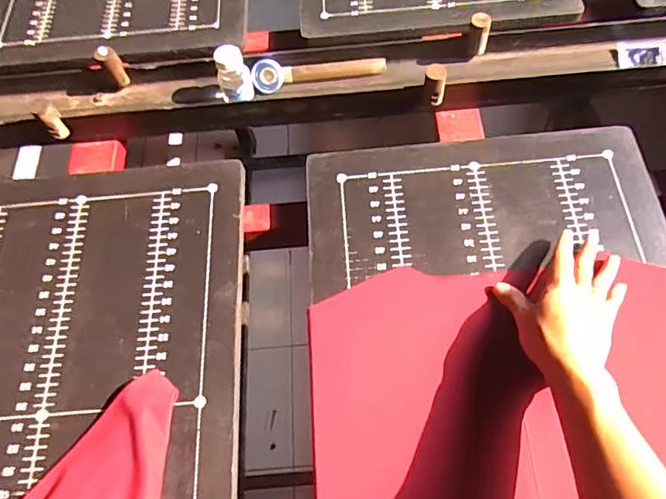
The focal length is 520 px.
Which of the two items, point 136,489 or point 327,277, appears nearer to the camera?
point 136,489

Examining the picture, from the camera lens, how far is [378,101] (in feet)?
2.163

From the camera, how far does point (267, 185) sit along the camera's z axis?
1685 millimetres

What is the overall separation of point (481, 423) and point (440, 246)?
190mm

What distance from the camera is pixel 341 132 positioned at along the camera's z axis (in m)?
1.743

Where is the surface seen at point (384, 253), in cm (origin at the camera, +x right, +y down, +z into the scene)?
(5.8, 0.5, 57.6)

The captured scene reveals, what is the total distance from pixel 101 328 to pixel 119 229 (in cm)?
11.9

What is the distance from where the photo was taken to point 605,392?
0.410 m

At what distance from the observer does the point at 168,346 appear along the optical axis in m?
0.552

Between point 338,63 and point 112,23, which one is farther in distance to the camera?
point 112,23

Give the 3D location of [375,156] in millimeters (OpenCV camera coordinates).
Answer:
(53, -114, 632)

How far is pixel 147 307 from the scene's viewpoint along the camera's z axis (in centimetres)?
57.3

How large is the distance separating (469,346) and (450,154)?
0.240m

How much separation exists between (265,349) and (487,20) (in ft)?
3.490

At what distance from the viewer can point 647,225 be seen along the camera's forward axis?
1.854 ft

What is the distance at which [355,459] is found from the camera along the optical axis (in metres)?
0.499

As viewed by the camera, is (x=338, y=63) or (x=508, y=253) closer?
(x=508, y=253)

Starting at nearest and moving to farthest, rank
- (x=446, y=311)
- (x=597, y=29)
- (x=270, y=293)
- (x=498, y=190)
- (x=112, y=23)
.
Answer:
(x=446, y=311), (x=498, y=190), (x=597, y=29), (x=112, y=23), (x=270, y=293)

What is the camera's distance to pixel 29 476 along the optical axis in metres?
0.513

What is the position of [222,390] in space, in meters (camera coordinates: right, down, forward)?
(-0.110, 0.141, 0.523)

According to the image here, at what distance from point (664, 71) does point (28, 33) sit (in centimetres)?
88.8

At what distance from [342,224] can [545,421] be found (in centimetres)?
29.6

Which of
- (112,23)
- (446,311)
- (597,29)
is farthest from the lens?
(112,23)
